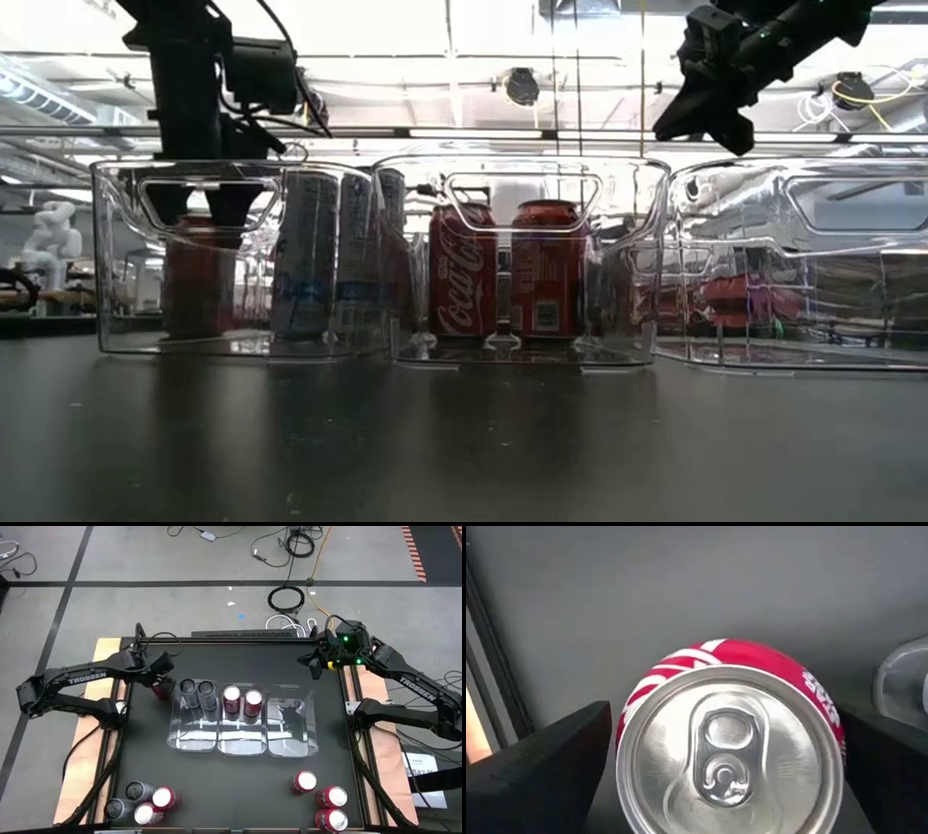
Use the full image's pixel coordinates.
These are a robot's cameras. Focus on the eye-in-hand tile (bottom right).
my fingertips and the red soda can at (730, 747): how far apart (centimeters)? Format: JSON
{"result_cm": 2.3}
